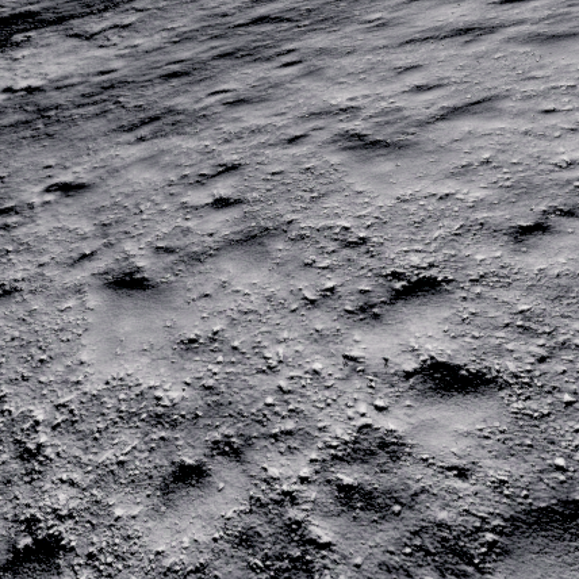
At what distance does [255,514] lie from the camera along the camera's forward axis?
3.31 metres

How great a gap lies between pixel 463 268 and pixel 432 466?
2.07m

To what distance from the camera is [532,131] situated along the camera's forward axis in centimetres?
603

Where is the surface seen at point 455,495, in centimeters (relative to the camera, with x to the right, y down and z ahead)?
(109, 139, 318)

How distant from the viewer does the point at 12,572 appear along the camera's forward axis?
10.8 ft

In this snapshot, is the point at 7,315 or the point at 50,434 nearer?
the point at 50,434

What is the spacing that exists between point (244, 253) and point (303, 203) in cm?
118

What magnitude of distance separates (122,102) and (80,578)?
11.5 meters

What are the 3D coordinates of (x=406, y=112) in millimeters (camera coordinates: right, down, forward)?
(1860, -2895, 7212)

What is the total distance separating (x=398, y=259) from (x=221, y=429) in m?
2.59

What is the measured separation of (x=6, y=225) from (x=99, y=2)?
2343 cm

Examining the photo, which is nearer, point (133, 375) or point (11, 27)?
point (133, 375)

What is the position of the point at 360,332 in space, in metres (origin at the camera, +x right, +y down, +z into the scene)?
(0.65, 0.40, 4.30)

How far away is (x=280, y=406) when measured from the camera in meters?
3.90

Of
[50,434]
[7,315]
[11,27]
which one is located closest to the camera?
[50,434]

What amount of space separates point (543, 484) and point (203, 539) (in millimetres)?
2356

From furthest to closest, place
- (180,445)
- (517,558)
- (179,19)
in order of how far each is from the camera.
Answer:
(179,19) > (180,445) > (517,558)

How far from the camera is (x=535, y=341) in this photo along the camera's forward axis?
388 centimetres

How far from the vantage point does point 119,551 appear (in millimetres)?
3288

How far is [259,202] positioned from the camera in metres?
6.32

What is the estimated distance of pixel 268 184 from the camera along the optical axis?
260 inches

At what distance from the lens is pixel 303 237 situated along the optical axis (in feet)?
18.1

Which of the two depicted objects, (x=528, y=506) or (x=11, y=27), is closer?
(x=528, y=506)
